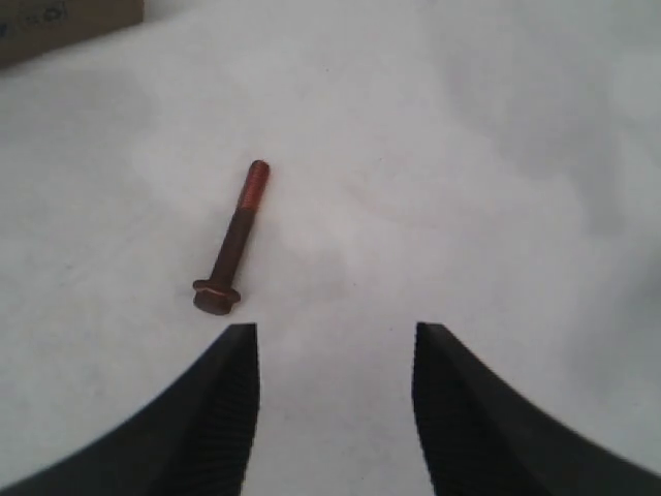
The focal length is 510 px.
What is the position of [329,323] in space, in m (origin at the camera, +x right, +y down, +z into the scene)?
(-0.001, 0.043, 0.222)

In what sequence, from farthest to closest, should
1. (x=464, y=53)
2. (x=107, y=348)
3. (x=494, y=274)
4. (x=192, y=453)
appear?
(x=464, y=53) > (x=494, y=274) > (x=107, y=348) > (x=192, y=453)

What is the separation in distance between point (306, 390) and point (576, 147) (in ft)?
0.66

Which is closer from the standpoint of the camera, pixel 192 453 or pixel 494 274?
pixel 192 453

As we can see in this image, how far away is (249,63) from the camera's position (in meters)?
0.24

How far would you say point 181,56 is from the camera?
0.23 meters

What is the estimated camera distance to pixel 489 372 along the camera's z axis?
0.305ft

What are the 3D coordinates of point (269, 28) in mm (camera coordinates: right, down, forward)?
(-31, -98, 253)

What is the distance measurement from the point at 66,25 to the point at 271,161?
10.0 cm

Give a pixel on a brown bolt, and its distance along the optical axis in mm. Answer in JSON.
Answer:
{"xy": [232, 240], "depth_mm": 212}

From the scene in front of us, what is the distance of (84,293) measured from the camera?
7.79 inches

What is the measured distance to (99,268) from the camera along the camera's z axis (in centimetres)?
20.2

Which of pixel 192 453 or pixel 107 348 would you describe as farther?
pixel 107 348

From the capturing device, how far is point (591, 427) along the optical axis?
24.6 cm

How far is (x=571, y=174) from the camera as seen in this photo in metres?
0.28

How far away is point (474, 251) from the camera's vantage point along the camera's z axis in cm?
25.3

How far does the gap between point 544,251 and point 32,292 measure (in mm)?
234

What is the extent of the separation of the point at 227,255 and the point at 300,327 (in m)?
0.04
